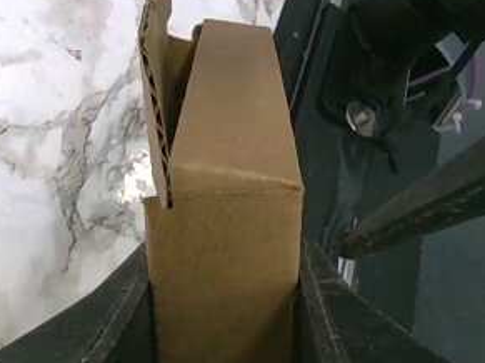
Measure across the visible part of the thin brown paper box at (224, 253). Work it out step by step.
Physical size: about 2.6 cm
Edge pixels: (148, 256), (298, 251)
Size in pixels = sqrt((298 - 148)^2 + (256 - 251)^2) = 150 px
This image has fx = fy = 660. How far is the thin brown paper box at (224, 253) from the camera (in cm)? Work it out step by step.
Distance = focal length * physical size / size in pixels = 660 * 2.6 / 150 = 11.4 cm
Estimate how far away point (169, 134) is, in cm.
12.7
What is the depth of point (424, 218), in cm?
16.1
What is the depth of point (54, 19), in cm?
37.1
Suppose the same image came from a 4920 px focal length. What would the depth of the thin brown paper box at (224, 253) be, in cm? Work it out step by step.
Distance = focal length * physical size / size in pixels = 4920 * 2.6 / 150 = 85.3 cm
